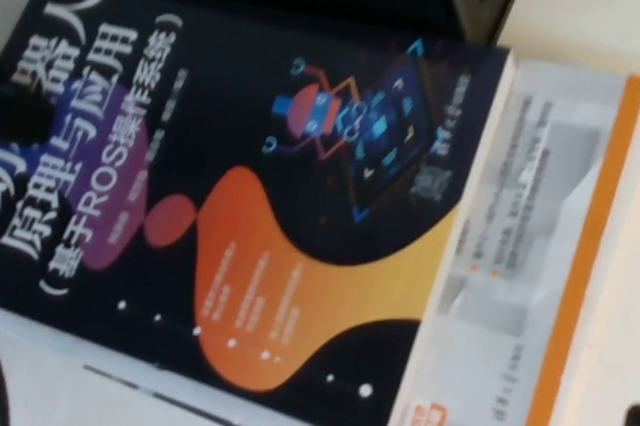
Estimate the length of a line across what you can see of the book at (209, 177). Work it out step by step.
Physical size ≈ 16.6 cm
Edge pixels: (149, 361), (264, 12)
Apparent size = √((264 - 149)² + (361 - 12)²) = 367 px
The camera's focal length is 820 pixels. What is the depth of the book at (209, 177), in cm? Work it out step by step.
Distance from the camera = focal length × physical size / apparent size = 820 × 16.6 / 367 = 37.1 cm
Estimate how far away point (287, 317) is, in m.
0.335
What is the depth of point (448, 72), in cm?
34.4
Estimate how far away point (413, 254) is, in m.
0.328
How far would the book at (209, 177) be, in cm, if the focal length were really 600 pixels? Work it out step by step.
Distance from the camera = focal length × physical size / apparent size = 600 × 16.6 / 367 = 27.1 cm
